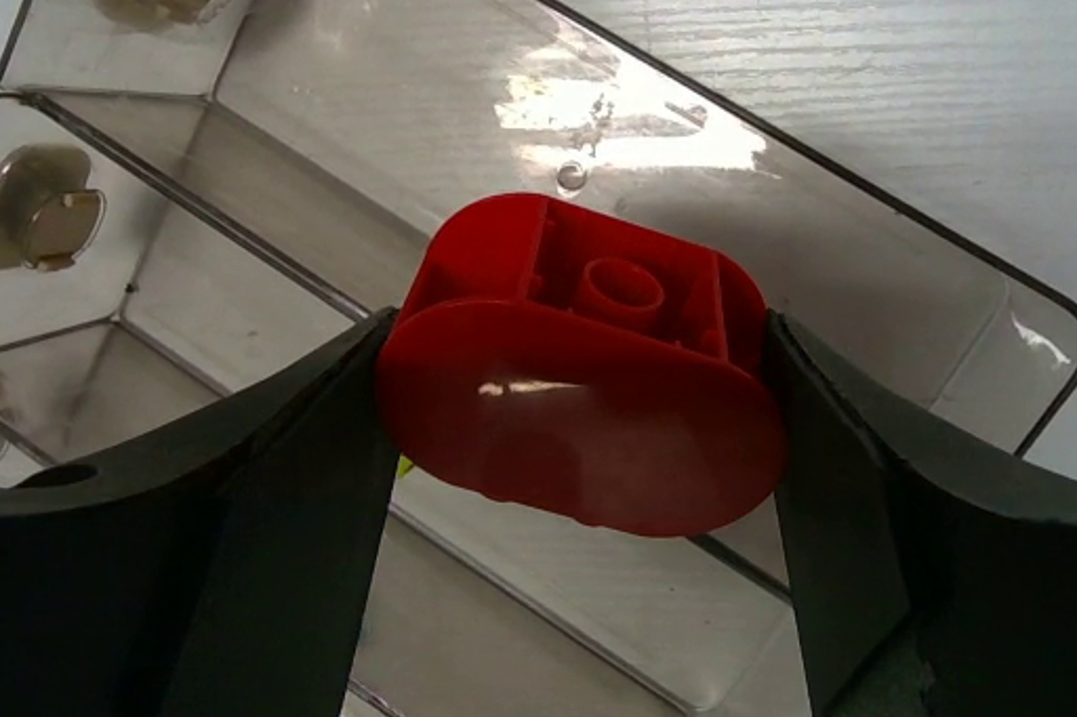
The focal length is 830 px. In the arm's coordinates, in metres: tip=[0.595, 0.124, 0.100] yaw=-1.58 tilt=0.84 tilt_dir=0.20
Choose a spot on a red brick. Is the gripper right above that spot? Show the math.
Red brick: pixel (606, 324)
Going straight down, the gripper lands at: (588, 332)
Offset right in the picture: about 0.011 m
Offset up in the picture: about 0.007 m
Picture right, in the arm's axes = (cos(yaw), sin(yaw)) = (cos(-1.58), sin(-1.58)) = (-0.009, -1.000)
Picture up, in the arm's axes = (-sin(yaw), cos(yaw)) = (1.000, -0.009)
Move = offset right * picture right + offset up * picture up = 0.011 * (-0.009, -1.000) + 0.007 * (1.000, -0.009) = (0.007, -0.011) m
New position = tip + move = (0.595, 0.124) + (0.007, -0.011) = (0.602, 0.113) m
Distance to move = sqrt(0.007^2 + (-0.011)^2) = 0.013 m
Lined up (within 0.02 m)? 0.013 < 0.02, so yes
